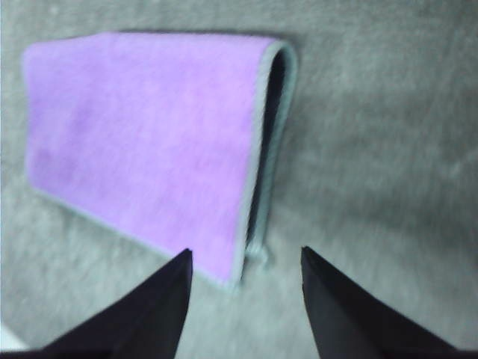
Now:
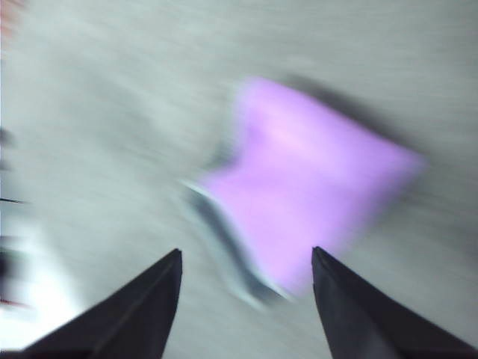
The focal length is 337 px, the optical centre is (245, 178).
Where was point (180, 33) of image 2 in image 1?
out of view
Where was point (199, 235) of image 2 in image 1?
[51, 201]
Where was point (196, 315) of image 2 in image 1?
[71, 269]
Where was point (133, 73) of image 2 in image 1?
out of view
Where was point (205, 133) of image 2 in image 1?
[26, 112]
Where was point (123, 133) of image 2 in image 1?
out of view
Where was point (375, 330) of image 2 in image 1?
on the gripper
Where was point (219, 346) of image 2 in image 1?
[92, 284]
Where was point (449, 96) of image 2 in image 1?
out of view
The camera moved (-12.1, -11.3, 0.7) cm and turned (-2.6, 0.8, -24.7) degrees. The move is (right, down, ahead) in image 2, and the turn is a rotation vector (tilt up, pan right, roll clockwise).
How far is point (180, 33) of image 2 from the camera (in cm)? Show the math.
Match in image 1: out of view, so can't triangulate
Depth by eye ≈ 33.4 cm
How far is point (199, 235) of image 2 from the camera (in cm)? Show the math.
Match in image 1: (51, 201)
Lens distortion: small
With the camera's turn undone = (51, 201) rotated by (2.6, -0.8, 24.7) degrees = (56, 101)
Shift in x = 56 − 199 = -143 px
Pixels from centre = 56 − 245 = -189 px
Depth = (focal length × move right − pixels from centre × move ahead) ÷ shift = (337 × (-12.1) − (-189) × 0.7) ÷ (-143) = (-4077.7 − (-132.3)) ÷ (-143) = -3945.4 ÷ (-143) = 27.6 cm
